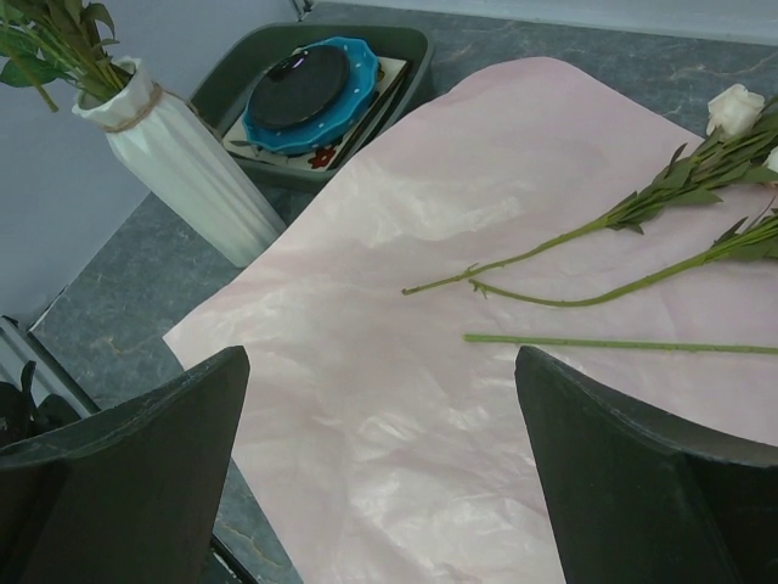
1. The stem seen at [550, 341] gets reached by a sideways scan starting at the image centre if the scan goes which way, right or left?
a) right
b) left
a) right
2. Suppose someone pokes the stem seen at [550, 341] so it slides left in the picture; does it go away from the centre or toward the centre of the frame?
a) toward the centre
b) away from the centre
a) toward the centre
